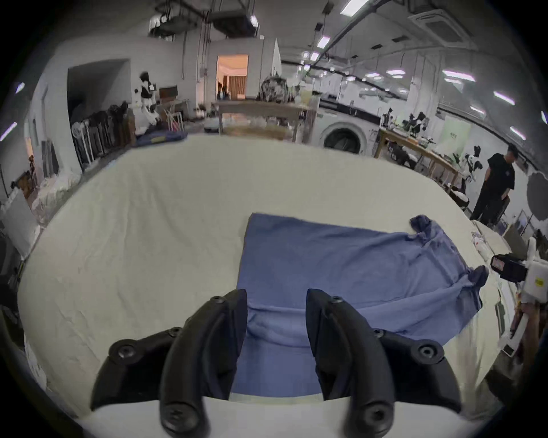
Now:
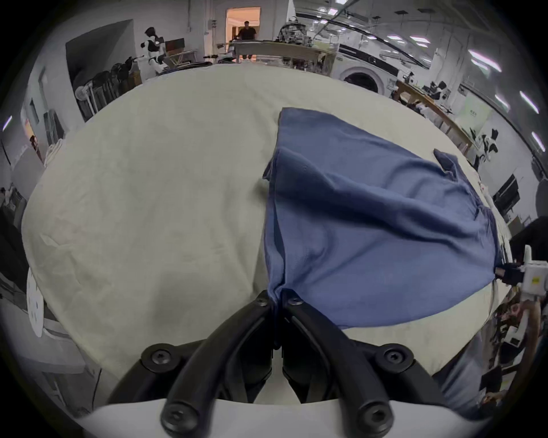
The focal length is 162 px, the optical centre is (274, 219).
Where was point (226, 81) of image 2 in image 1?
[181, 192]
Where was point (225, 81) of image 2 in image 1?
[181, 192]
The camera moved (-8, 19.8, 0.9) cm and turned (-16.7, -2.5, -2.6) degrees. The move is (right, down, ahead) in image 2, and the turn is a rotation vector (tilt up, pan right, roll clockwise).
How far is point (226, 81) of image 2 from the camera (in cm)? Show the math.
Same point in image 1: (181, 192)
Lens distortion: too large to triangulate
Estimated depth ≈ 32.6 cm
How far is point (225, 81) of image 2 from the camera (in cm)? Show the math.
Same point in image 1: (181, 192)
Lens distortion: too large to triangulate
Estimated depth ≈ 32.5 cm
